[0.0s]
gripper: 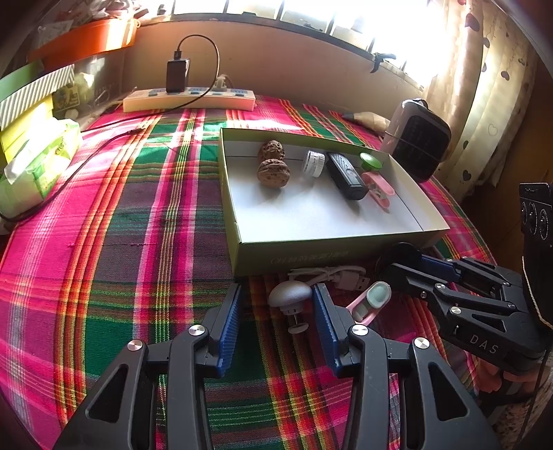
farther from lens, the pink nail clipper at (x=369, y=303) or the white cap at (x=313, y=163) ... The white cap
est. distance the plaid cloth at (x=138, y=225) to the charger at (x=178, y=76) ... 31 centimetres
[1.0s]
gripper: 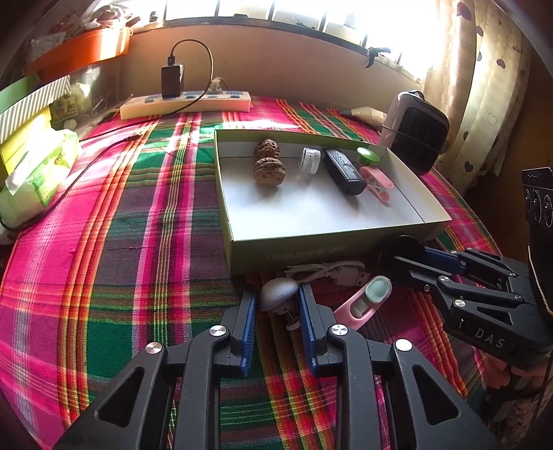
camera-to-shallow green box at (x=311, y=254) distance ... 13 centimetres
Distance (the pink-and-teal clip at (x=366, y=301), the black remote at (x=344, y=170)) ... 14 centimetres
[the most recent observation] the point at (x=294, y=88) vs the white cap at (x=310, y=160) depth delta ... 27 centimetres
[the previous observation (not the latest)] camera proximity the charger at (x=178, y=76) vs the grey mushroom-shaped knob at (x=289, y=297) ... The grey mushroom-shaped knob
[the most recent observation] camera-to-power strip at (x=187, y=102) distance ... 30 centimetres
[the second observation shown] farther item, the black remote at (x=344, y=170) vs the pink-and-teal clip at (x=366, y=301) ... The black remote
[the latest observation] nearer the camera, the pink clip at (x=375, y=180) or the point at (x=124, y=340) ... The point at (x=124, y=340)
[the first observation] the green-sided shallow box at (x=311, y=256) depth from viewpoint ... 13 centimetres
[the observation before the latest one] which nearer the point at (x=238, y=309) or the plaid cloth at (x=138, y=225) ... The point at (x=238, y=309)
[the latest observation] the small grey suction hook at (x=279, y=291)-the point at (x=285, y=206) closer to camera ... The small grey suction hook at (x=279, y=291)
